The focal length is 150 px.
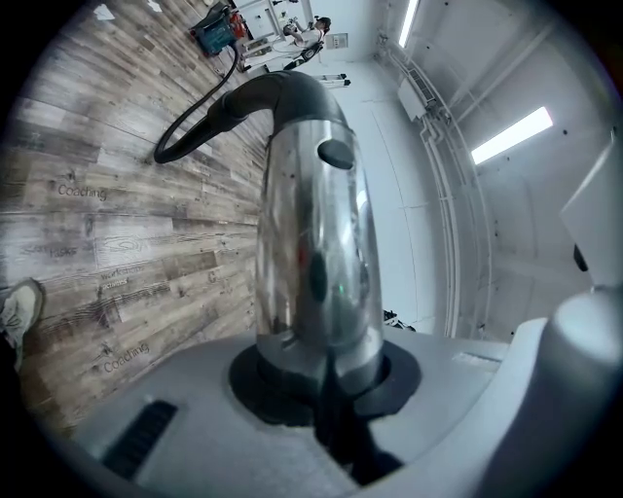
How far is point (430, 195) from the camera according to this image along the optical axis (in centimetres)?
247.1

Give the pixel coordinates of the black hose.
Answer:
[198,133]

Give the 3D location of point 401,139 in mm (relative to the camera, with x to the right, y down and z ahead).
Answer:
(1774, -2241, 2437)

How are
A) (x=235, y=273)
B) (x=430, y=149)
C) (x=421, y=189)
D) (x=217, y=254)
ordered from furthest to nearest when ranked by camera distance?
(x=421, y=189)
(x=430, y=149)
(x=235, y=273)
(x=217, y=254)

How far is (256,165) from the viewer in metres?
1.592

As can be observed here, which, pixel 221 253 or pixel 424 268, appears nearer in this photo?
pixel 221 253

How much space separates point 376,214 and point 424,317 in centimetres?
258.0

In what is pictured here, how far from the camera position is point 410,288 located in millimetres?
2686

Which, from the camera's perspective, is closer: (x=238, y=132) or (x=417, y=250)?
(x=238, y=132)

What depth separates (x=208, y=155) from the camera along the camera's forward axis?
83.1 centimetres

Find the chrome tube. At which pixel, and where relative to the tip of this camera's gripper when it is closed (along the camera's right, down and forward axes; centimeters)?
(317,243), offset (-0.8, -5.4, -4.8)

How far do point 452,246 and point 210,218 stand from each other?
334.1 cm

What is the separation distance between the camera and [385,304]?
277.3 cm

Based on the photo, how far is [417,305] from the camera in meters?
2.693

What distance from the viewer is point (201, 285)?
670 mm

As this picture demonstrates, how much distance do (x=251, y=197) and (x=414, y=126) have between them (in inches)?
143.70

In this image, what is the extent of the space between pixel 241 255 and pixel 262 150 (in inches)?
63.63

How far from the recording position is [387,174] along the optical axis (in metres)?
2.564

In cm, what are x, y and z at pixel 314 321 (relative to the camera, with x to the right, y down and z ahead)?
(-0.1, 3.3, 6.0)
